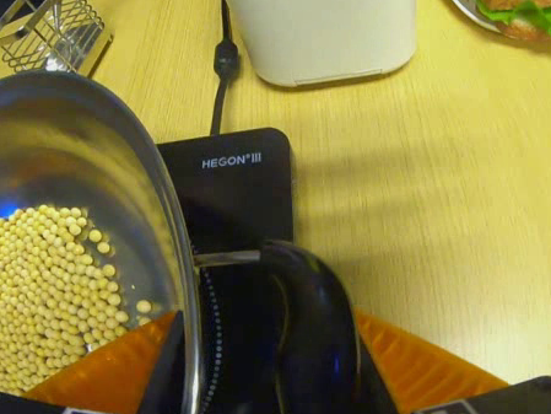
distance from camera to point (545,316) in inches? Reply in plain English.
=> That's 6.9 inches.
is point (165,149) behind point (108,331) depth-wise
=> yes
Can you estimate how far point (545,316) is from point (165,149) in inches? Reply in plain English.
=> Just about 9.7 inches.
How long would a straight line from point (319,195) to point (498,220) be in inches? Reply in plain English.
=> About 4.3 inches apart.
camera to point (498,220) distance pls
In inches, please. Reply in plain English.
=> Its depth is about 8.0 inches.
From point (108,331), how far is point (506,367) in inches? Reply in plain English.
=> It's about 8.3 inches.
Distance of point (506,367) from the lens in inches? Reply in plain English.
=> 6.7 inches or so.
